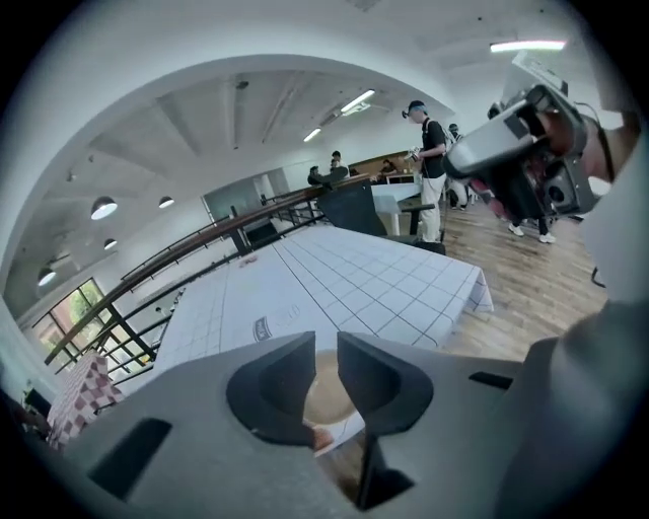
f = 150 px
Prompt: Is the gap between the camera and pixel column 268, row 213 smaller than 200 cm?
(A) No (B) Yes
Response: (B) Yes

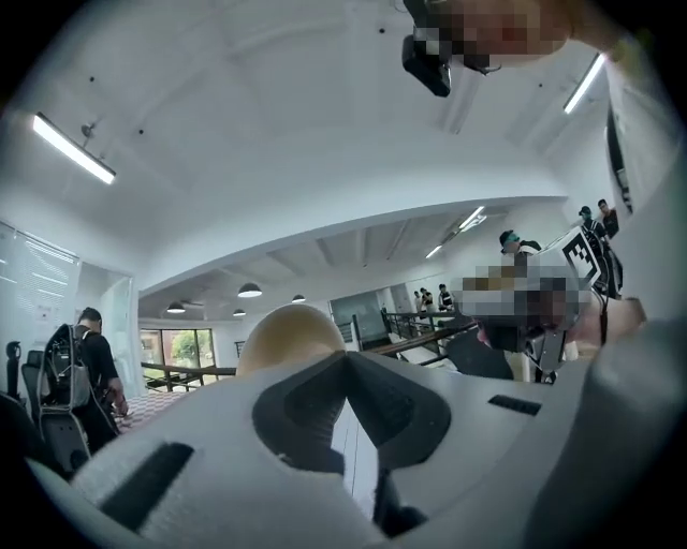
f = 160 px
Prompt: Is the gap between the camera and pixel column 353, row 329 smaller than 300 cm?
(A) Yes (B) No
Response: (B) No

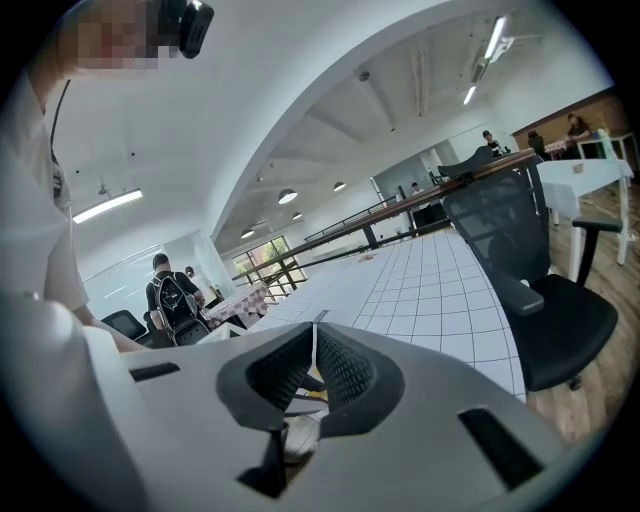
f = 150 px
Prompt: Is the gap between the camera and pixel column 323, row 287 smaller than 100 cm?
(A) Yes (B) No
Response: (A) Yes

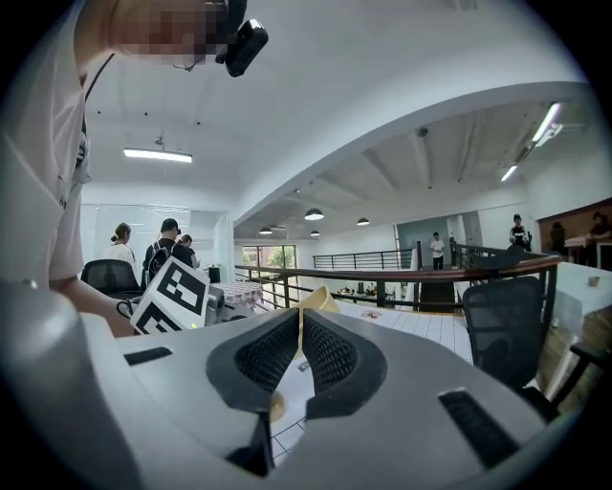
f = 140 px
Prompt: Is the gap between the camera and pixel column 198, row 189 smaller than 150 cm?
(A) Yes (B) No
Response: (B) No

